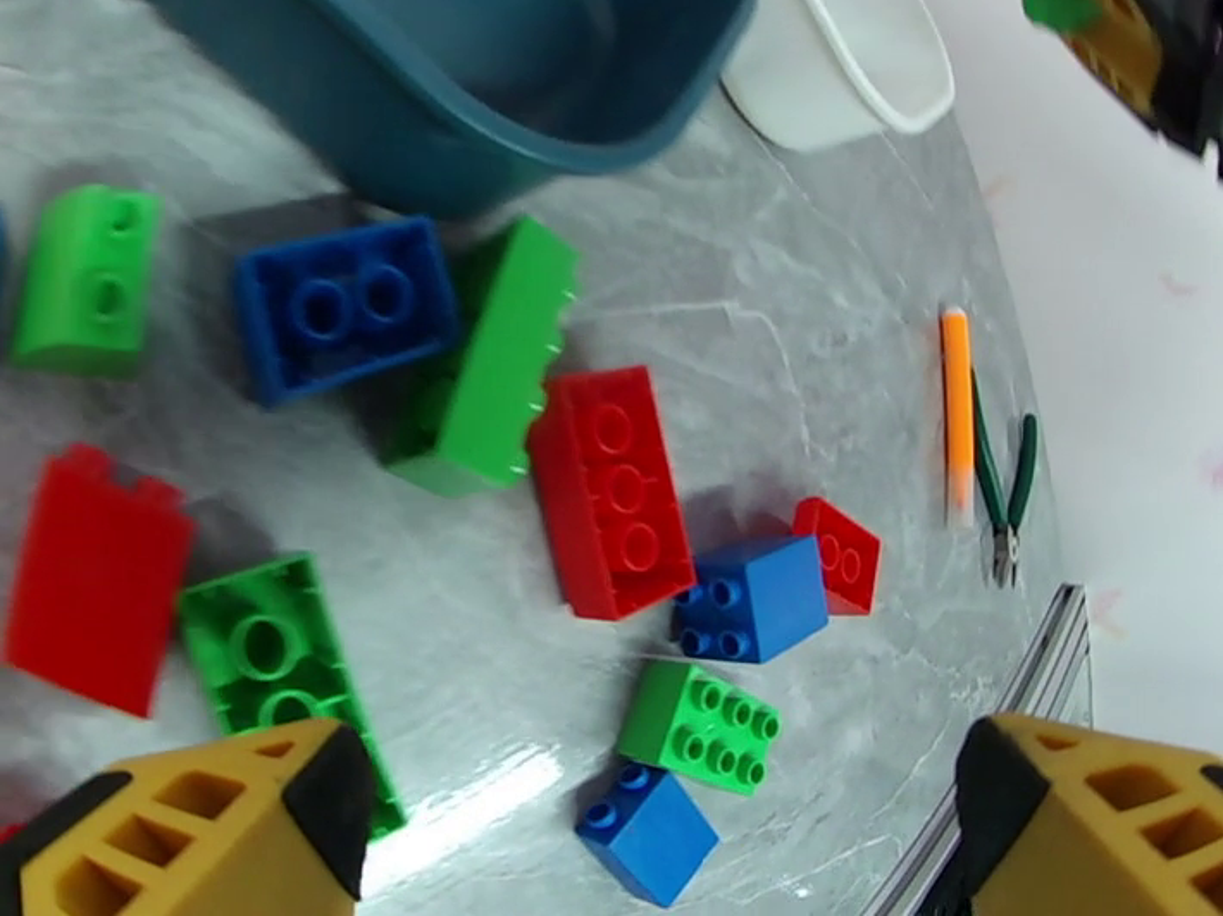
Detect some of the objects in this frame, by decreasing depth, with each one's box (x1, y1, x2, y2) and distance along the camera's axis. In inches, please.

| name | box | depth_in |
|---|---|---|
| green handled pliers | [972, 372, 1039, 587] | 17.1 |
| orange marker | [941, 308, 975, 527] | 16.0 |
| red toy brick | [792, 498, 882, 615] | 10.4 |
| blue toy brick | [675, 535, 829, 663] | 8.1 |
| red toy brick | [529, 367, 696, 620] | 7.5 |
| blue toy brick | [575, 763, 718, 907] | 7.2 |
| blue toy brick | [234, 217, 460, 408] | 5.6 |
| red toy brick | [5, 444, 195, 716] | 3.6 |

